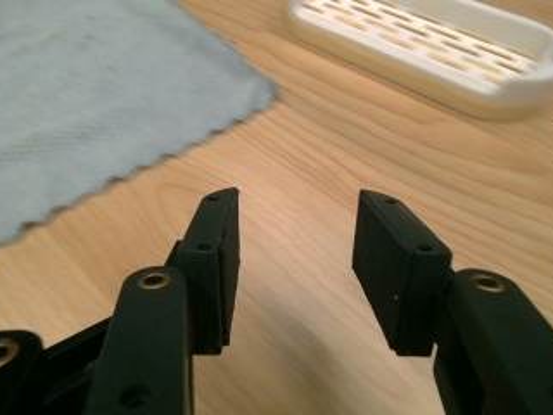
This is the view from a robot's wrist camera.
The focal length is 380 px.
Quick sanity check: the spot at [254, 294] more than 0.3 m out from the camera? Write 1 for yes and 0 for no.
0
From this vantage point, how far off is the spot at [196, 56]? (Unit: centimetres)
22.4 cm
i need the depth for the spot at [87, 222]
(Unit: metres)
0.154 m
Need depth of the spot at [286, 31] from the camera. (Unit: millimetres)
247 mm
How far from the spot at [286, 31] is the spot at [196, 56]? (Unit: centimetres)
6.4 cm
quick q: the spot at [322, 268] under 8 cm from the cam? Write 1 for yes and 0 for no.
0
